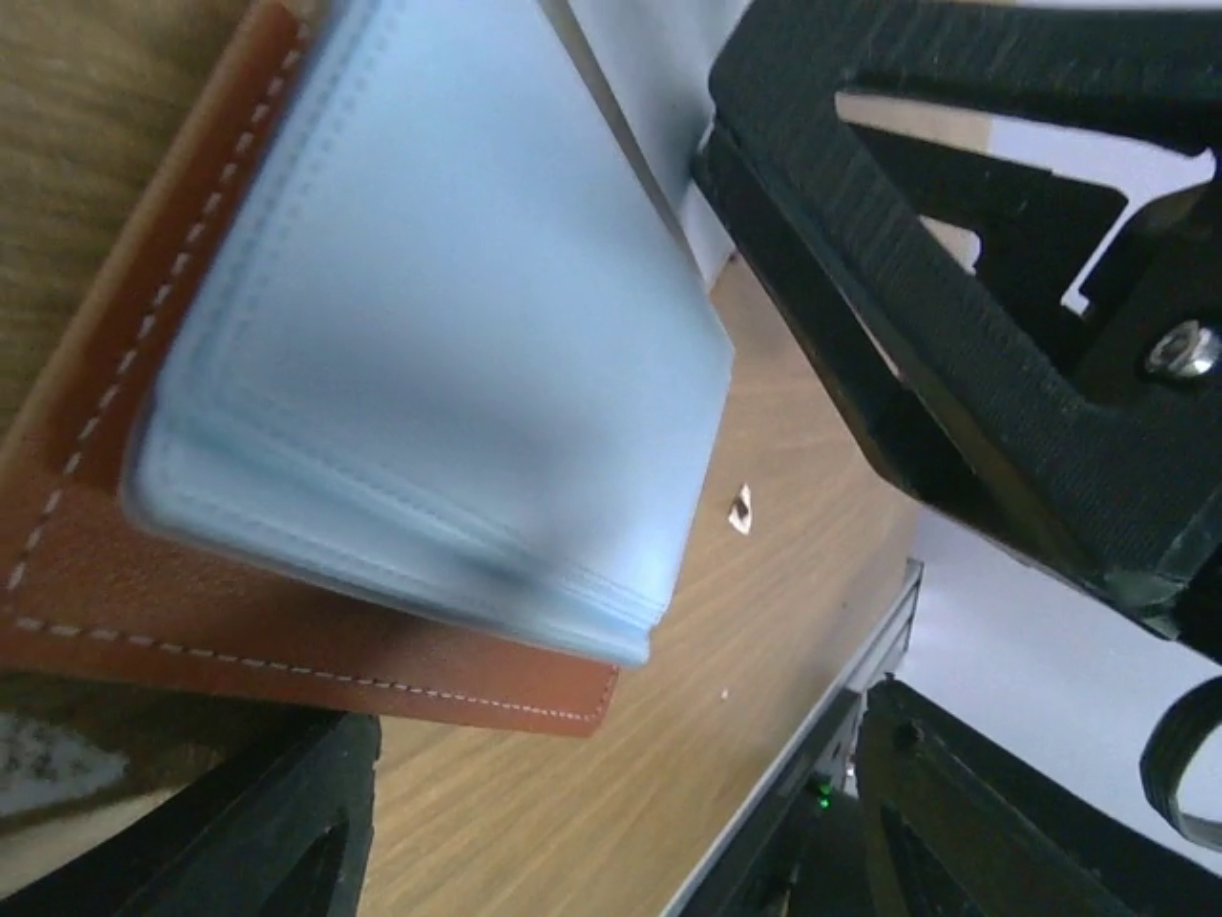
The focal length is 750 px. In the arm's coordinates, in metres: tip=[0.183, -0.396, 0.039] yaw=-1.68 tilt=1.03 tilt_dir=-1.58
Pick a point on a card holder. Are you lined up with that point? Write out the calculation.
Card holder: pixel (107, 600)
Where the gripper would land if lowered straight down: (490, 685)
Gap right in the image ≈ -0.043 m
Gap up in the image ≈ 0.036 m
Image right, in the arm's axes = (cos(yaw), sin(yaw)) = (cos(-1.68), sin(-1.68)) = (-0.109, -0.994)
Image up, in the arm's axes = (-sin(yaw), cos(yaw)) = (0.994, -0.109)
Move = gap right · image right + gap up · image up = -0.043 · (-0.109, -0.994) + 0.036 · (0.994, -0.109) = (0.040, 0.039) m
New position = tip + move = (0.183, -0.396) + (0.040, 0.039) = (0.223, -0.357) m
Distance to move = √(0.040² + 0.039²) = 0.056 m
Lined up (within 0.02 m)? 0.056 ≥ 0.02, so no
